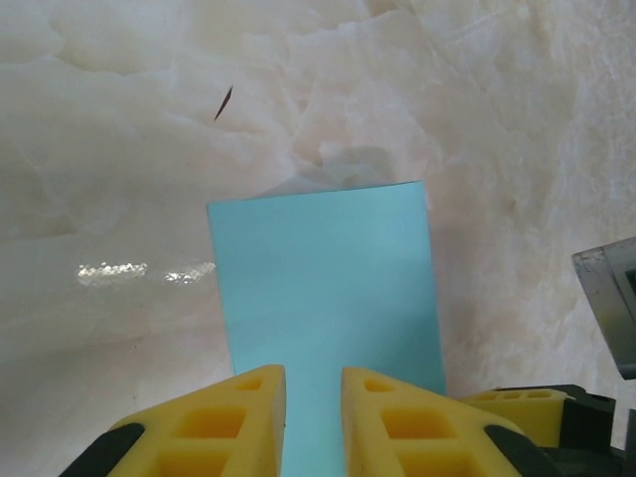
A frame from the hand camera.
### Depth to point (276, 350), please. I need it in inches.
5.3 inches.

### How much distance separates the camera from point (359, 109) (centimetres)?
16.2 centimetres.

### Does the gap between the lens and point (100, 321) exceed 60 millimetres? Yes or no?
Yes.

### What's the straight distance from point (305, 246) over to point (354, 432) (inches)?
3.1 inches.

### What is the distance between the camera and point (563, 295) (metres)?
0.285 metres.

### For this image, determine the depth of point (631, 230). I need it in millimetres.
386 millimetres.

